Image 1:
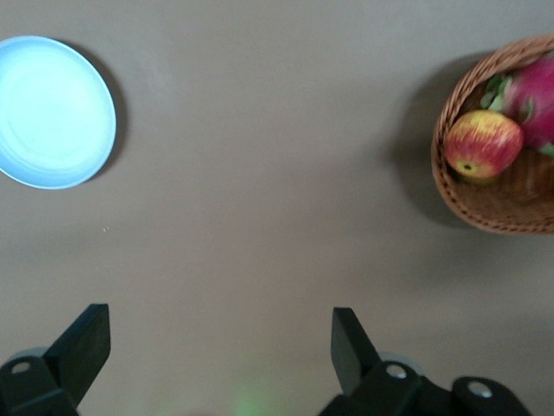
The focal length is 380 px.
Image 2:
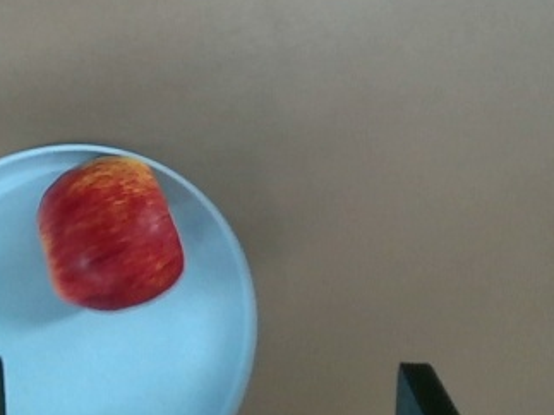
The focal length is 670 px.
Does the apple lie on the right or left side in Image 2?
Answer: Left.
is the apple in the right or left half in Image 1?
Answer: Right.
